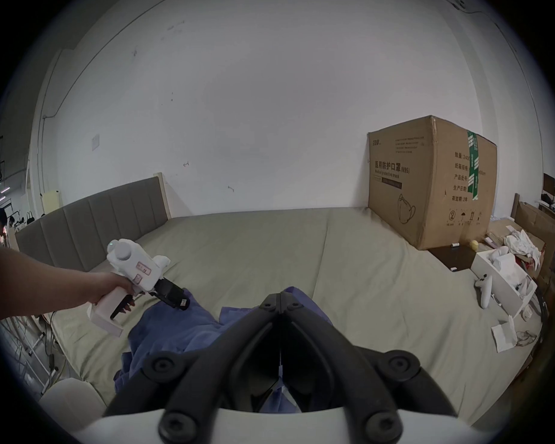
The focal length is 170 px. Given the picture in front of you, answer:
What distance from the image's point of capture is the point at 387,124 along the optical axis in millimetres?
852

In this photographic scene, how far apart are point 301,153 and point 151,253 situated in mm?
996

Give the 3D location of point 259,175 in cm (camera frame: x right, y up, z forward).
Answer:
(-11.9, 30.3, 107.6)

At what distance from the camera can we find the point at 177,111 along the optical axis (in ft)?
3.123

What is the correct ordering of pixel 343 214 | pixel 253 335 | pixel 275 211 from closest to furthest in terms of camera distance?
1. pixel 253 335
2. pixel 343 214
3. pixel 275 211

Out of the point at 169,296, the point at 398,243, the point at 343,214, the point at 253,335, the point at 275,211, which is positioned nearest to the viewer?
the point at 253,335

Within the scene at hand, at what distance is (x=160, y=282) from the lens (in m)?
0.312

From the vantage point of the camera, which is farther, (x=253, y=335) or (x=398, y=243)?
(x=398, y=243)

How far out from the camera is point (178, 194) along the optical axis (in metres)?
1.176

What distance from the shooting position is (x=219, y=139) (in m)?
1.015

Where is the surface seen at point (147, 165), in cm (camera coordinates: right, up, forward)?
(-109.5, 48.0, 111.1)

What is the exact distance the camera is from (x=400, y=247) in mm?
538

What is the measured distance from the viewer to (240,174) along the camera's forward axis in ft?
3.562

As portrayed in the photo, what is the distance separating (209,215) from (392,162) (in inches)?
46.49

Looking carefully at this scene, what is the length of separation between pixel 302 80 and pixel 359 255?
3.459 feet

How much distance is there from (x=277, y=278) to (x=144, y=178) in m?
1.445

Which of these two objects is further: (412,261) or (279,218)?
(279,218)

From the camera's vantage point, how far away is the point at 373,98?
80.4 cm

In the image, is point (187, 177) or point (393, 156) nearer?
point (393, 156)

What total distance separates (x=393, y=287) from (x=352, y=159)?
0.856 metres

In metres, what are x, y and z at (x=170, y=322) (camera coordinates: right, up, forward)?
(-0.243, -0.227, 0.294)

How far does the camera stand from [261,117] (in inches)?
37.12

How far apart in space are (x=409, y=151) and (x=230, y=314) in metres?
0.830
